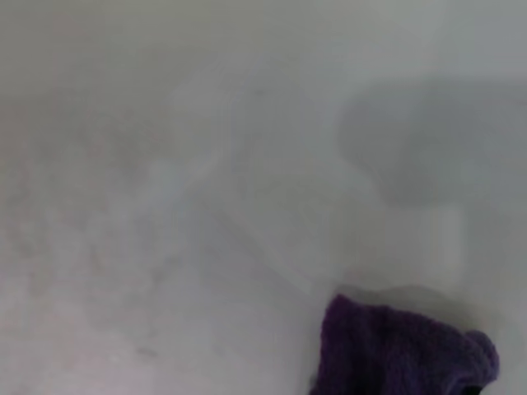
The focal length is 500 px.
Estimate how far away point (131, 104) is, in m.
0.217
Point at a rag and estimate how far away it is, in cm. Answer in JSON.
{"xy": [403, 350], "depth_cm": 19.1}
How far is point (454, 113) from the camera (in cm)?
22.5
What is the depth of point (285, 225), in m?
0.211
